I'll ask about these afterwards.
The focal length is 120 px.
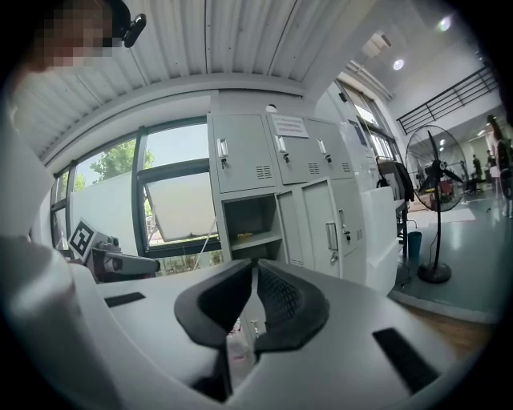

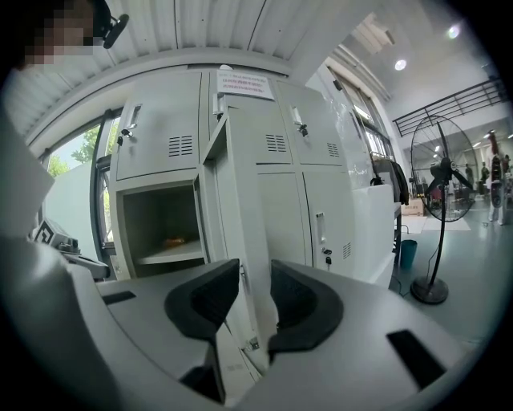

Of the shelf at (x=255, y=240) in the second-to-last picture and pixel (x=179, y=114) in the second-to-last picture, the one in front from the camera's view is the shelf at (x=255, y=240) in the second-to-last picture.
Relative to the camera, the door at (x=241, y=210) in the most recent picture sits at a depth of 0.099 metres.
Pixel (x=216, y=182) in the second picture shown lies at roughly 0.182 metres from the camera.
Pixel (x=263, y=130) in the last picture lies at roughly 0.361 metres from the camera.
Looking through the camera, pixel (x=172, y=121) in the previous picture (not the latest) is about 1.206 metres away.
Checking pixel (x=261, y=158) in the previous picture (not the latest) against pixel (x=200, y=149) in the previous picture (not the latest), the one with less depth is pixel (x=261, y=158) in the previous picture (not the latest).
